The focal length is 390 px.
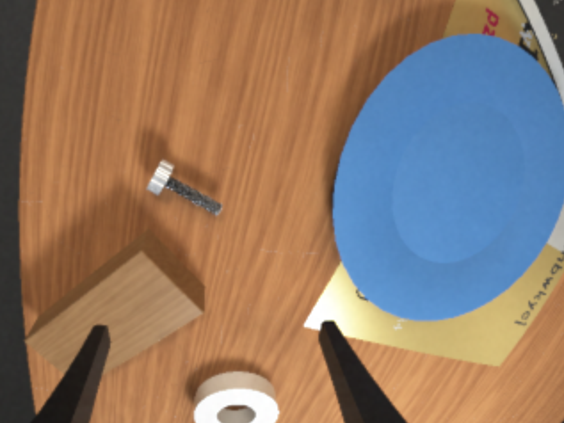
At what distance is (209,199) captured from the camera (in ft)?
0.721

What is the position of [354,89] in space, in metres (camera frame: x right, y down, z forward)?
(0.044, -0.070, 0.221)

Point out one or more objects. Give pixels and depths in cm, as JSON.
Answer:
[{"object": "plate", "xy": [451, 178], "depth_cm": 24.9}, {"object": "block", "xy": [121, 303], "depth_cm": 21.5}, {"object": "bolt", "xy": [182, 189], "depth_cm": 21.3}]

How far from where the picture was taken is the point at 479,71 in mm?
217

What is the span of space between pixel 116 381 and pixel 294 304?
157 millimetres

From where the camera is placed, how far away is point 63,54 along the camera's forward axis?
18.3 centimetres

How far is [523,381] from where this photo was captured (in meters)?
0.374

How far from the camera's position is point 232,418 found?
11.73 inches

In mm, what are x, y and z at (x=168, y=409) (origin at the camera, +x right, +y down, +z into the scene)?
(-91, 170, 297)

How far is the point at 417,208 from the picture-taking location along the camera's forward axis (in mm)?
253

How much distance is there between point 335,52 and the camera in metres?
0.211

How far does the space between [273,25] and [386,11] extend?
0.226 feet

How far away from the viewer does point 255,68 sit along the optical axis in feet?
0.679
